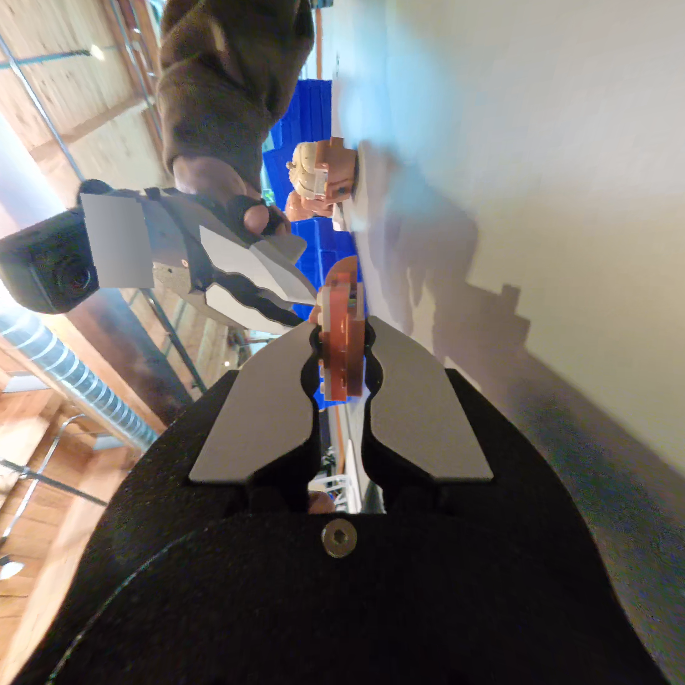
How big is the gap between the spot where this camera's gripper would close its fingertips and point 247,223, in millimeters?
111

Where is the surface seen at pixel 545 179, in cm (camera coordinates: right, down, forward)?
(6.1, -4.9, 8.7)

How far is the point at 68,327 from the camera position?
2425 millimetres

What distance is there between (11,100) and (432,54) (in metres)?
4.37

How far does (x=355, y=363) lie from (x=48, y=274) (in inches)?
7.17

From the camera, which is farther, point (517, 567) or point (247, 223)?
point (247, 223)

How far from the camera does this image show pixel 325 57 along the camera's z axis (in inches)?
45.08

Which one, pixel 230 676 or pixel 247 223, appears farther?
pixel 247 223

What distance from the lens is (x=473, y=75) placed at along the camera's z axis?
4.65 inches

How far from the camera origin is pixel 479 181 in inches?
4.67

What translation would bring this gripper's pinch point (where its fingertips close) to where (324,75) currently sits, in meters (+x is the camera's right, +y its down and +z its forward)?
(-0.074, -1.126, 1.080)

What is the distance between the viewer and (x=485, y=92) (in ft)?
0.36

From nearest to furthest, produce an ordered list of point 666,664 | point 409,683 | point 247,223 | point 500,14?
point 409,683 → point 666,664 → point 500,14 → point 247,223

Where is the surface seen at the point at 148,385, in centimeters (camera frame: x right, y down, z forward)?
(-219.7, 48.3, 325.7)

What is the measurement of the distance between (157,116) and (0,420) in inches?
193.65

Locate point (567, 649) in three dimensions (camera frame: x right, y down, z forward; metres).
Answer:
(0.030, 0.041, 0.039)

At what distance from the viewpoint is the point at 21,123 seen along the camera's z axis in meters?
2.65

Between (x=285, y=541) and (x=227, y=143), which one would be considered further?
(x=227, y=143)

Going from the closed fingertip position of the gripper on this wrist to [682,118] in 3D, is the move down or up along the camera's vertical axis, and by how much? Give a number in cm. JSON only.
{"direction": "up", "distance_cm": 3.3}

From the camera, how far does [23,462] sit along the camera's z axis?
217.7 cm

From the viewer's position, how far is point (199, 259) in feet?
0.71

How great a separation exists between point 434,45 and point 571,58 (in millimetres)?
106

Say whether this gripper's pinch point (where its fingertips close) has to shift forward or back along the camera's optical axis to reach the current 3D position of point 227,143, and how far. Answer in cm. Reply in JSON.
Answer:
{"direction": "forward", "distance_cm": 9.0}

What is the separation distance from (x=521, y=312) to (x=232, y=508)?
10.4 centimetres

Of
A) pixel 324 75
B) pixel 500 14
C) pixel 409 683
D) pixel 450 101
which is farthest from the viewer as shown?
pixel 324 75

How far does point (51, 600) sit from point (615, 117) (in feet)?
13.96

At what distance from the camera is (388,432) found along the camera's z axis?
0.07 meters
